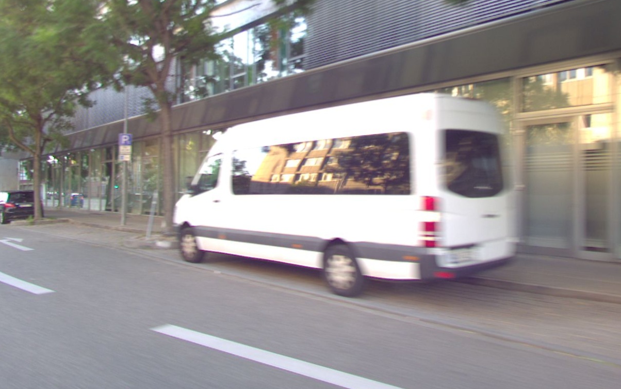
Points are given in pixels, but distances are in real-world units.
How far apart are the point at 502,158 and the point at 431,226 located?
60.0 inches

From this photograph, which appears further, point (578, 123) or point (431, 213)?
point (578, 123)

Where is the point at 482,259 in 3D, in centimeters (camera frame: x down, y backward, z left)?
(77, -630, -211)

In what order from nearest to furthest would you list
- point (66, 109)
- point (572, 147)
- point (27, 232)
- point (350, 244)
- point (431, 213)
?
point (431, 213) < point (350, 244) < point (572, 147) < point (27, 232) < point (66, 109)

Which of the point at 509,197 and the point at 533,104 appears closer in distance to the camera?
the point at 509,197

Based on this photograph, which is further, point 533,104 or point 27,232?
point 27,232

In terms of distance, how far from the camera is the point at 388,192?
6.34 m

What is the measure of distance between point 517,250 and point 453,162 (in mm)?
1886

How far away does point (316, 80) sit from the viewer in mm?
12403

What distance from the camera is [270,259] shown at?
8.04 m

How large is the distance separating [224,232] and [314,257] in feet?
7.98

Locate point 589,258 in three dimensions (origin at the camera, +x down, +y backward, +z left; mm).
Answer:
(1092, -9144, -4971)

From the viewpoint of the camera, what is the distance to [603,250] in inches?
380

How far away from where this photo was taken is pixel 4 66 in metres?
9.68

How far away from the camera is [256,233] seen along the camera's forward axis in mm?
8416

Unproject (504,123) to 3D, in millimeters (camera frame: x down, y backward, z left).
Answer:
(-920, -6850, -2595)

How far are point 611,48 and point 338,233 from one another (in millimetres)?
5901

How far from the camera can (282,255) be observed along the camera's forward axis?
783cm

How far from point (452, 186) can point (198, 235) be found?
550 cm

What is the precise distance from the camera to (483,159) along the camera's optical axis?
20.7ft

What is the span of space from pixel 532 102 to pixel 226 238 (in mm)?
6570

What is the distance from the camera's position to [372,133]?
6.56 m

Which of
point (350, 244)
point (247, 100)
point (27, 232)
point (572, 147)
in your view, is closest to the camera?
point (350, 244)
